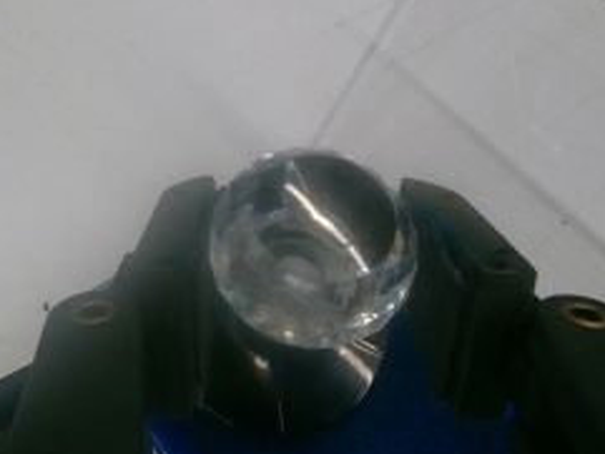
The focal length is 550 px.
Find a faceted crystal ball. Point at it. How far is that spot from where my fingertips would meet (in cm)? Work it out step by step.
Where the fingertips would meet: pixel (305, 242), depth ≈ 11.2 cm
Faceted crystal ball: pixel (310, 209), depth ≈ 8.7 cm
Ahead = object depth − fingertip depth = 8.7 − 11.2 = -2.5 cm
Right of the fingertips ≈ -0.1 cm
Down from the fingertips ≈ -0.7 cm
Total distance = √(ahead² + right² + down²) = √((-2.5)² + (-0.1)² + (-0.7)²) = 2.6 cm
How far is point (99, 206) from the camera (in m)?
0.17
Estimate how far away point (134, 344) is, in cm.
6.6
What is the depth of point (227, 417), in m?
0.12
